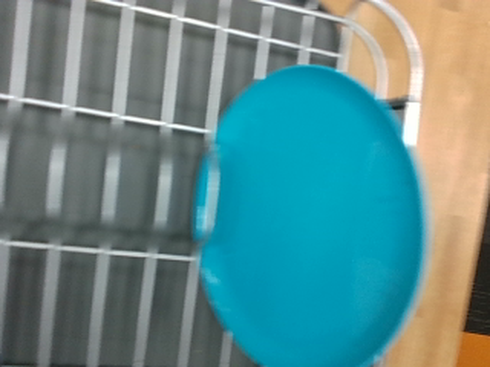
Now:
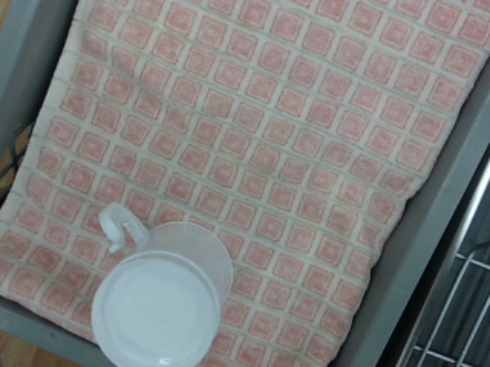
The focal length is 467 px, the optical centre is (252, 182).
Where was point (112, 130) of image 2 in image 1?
out of view
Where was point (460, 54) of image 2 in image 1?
out of view
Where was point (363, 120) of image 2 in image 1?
out of view
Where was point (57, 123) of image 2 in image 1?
out of view
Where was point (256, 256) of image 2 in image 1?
out of view
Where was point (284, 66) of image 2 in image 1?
out of view
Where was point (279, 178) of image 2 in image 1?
out of view
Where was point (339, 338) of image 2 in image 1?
out of view
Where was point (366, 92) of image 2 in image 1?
out of view
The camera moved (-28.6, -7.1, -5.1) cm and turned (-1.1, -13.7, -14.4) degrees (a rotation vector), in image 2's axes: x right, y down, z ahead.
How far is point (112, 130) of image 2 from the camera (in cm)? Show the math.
Same point in image 1: out of view, so can't triangulate
Depth ≈ 32.3 cm
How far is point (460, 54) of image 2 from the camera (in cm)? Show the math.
Same point in image 1: out of view, so can't triangulate
Depth ≈ 30.2 cm
